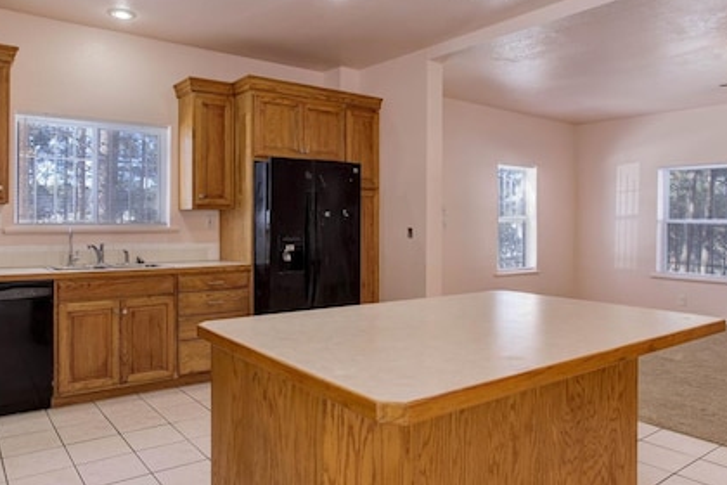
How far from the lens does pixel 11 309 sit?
3.29m

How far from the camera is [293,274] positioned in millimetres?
4376

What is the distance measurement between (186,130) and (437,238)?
2.24m

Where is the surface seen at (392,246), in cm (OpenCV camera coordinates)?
(24, 4, 510)

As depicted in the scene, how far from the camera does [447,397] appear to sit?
117cm

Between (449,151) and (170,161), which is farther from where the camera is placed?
(449,151)

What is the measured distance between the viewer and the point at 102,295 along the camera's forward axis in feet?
11.9

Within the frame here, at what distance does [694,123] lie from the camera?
7059 millimetres

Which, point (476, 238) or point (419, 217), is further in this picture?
point (476, 238)

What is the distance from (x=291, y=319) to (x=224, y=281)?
2343mm

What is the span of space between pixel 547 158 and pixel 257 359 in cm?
710

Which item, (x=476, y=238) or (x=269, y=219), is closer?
(x=269, y=219)

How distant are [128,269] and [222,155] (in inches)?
48.4

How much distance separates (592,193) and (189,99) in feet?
19.4

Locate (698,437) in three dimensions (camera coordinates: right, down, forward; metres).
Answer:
(1.90, 1.11, 3.37)

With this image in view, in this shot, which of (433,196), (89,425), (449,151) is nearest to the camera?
(89,425)

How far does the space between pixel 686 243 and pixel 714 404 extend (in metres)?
3.87

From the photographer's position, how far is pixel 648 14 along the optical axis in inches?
155

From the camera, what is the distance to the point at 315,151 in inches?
184

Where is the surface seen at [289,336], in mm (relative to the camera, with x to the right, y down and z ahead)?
(-224, 282, 1680)

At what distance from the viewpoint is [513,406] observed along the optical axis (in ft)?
5.71

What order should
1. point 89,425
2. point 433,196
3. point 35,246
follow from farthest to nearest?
point 433,196 → point 35,246 → point 89,425

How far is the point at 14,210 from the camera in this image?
3.81 meters
